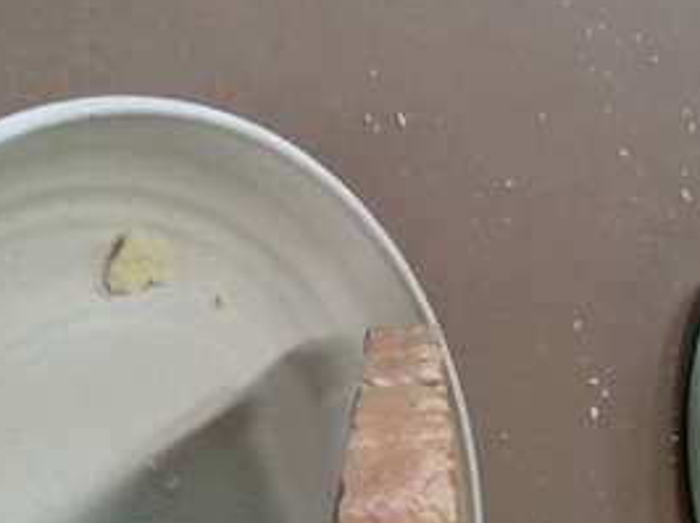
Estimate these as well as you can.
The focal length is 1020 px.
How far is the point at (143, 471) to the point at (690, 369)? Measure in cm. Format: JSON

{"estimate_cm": 36.0}

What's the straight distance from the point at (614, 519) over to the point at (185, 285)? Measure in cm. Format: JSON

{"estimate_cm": 25.6}

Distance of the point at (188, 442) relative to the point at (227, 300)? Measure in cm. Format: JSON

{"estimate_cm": 3.6}

